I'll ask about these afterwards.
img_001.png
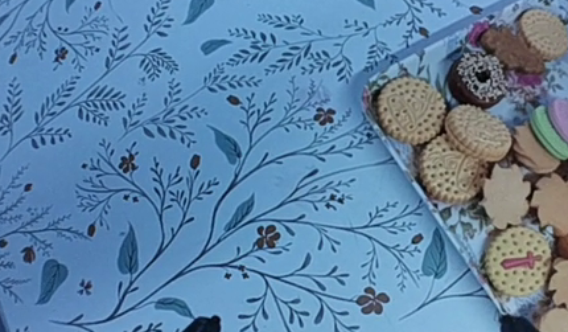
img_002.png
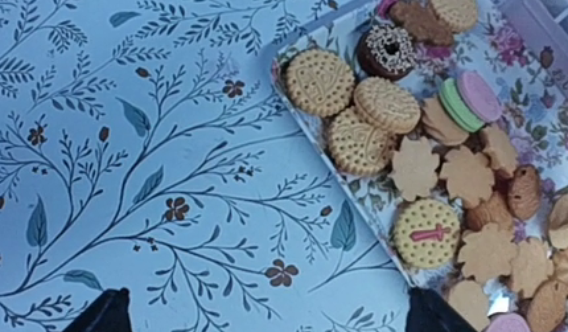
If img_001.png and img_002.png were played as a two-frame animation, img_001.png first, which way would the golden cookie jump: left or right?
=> Left
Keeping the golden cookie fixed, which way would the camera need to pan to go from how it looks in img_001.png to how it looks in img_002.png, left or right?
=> Right
